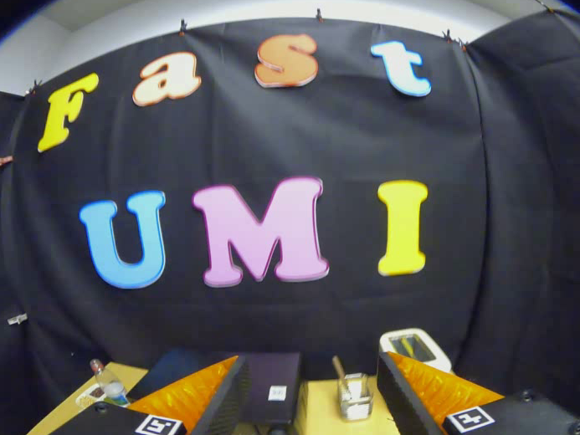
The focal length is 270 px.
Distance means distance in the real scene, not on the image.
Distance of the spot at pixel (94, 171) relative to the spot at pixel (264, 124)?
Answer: ~60.4 centimeters
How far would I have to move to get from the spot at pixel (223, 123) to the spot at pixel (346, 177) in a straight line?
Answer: Looks like 40.2 centimeters.
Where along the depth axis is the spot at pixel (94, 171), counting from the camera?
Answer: The spot at pixel (94, 171) sits about 72.7 centimeters away.
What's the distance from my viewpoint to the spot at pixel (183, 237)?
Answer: Looks like 75.0 centimeters.
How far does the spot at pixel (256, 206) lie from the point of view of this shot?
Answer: Maybe 74.4 centimeters.
